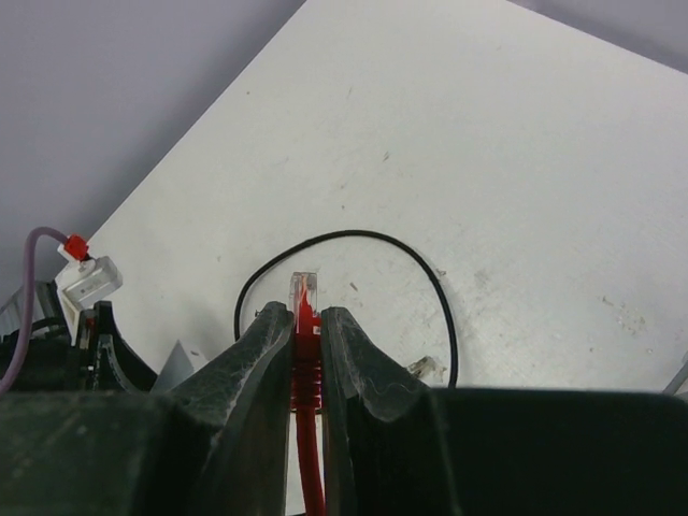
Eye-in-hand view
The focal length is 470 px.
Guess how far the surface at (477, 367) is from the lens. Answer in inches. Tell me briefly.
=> The surface at (477, 367) sits 16.6 inches from the camera.
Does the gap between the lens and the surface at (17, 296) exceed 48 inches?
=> No.
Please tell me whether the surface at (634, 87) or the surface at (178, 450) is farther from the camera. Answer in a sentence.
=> Of the pair the surface at (634, 87) and the surface at (178, 450), the one farther out is the surface at (634, 87).
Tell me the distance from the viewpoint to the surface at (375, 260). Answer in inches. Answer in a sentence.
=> The distance between the lens and the surface at (375, 260) is 19.7 inches.
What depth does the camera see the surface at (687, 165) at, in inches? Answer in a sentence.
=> The surface at (687, 165) has a depth from the camera of 16.1 inches.
